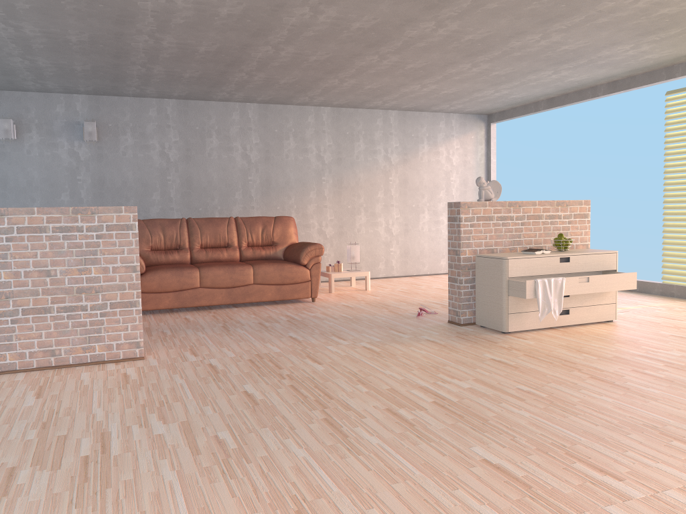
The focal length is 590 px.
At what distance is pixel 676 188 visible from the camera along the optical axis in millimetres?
6352

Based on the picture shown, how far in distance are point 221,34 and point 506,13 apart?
2.27 meters

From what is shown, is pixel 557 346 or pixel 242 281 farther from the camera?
pixel 242 281

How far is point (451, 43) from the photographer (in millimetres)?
5305

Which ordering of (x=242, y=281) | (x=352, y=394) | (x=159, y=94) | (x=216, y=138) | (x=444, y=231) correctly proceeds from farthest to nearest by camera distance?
(x=444, y=231), (x=216, y=138), (x=159, y=94), (x=242, y=281), (x=352, y=394)

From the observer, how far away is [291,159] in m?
8.18

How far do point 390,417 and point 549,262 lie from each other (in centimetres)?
253

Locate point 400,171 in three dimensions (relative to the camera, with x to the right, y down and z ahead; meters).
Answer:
(0.86, -1.27, 8.82)

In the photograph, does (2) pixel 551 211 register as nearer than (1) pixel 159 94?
Yes

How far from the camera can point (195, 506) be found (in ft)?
6.58

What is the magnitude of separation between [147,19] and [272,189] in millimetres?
3760

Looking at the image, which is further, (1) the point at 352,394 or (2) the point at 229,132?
(2) the point at 229,132

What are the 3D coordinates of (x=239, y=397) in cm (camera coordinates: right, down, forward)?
(-56, 76, 321)

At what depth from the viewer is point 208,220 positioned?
689cm

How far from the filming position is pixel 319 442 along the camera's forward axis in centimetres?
256

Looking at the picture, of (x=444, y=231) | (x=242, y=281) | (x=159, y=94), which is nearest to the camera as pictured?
(x=242, y=281)

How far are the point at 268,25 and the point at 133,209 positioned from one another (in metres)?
1.85

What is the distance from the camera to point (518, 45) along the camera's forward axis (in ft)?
17.7

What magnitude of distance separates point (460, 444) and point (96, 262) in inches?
106

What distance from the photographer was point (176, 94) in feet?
23.9

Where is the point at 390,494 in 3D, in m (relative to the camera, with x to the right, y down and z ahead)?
(0.17, 0.83, 2.06)

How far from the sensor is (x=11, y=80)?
6.37 m

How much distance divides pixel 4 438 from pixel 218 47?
375cm
